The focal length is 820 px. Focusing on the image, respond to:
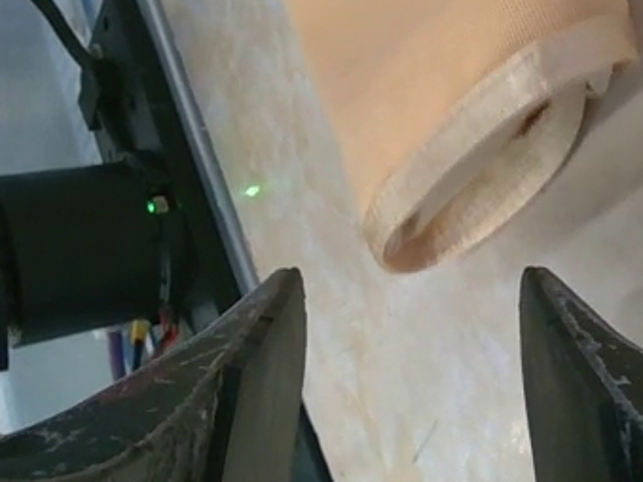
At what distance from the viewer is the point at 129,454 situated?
0.237ft

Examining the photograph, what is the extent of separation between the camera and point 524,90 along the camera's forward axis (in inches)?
5.07

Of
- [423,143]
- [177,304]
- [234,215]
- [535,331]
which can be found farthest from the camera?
[177,304]

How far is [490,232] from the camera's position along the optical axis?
0.571ft

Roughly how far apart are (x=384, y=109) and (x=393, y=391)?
95mm

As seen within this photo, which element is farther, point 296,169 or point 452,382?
point 296,169

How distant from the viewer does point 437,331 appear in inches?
8.13

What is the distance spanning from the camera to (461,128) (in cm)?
14.0

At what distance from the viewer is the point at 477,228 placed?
173 mm

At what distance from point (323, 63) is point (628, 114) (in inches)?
2.78

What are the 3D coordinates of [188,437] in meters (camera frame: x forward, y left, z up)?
(0.080, 0.012, -0.018)

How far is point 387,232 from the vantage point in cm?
16.4

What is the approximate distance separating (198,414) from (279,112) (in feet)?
0.592

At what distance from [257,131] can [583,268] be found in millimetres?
142

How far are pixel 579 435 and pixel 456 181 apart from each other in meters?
0.076

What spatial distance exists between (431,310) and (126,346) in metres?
0.241

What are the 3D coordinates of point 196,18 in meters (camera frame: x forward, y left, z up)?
(0.300, 0.044, 0.081)

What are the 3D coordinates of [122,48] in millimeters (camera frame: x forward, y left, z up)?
(340, 79, 78)

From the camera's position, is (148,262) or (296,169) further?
(148,262)

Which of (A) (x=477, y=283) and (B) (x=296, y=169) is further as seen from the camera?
(B) (x=296, y=169)

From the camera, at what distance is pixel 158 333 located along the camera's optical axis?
34.9 centimetres

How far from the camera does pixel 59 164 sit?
0.472 metres

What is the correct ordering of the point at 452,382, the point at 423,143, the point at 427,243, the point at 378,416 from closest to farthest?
the point at 423,143 < the point at 427,243 < the point at 452,382 < the point at 378,416
